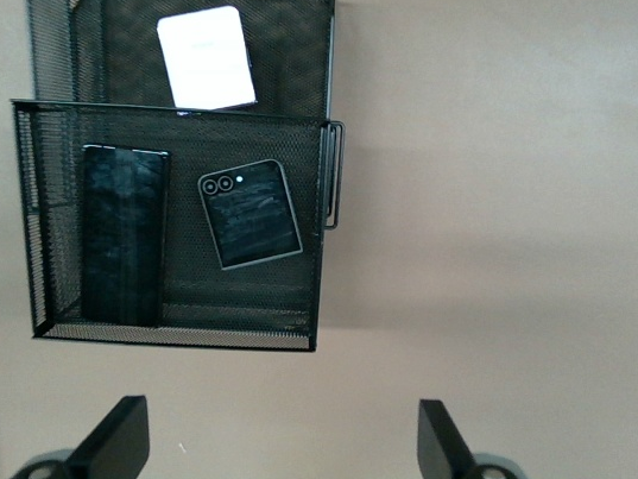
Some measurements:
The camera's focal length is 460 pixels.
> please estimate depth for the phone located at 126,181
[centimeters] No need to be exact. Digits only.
40
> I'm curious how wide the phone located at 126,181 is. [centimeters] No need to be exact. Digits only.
7
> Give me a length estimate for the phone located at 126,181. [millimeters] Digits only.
159
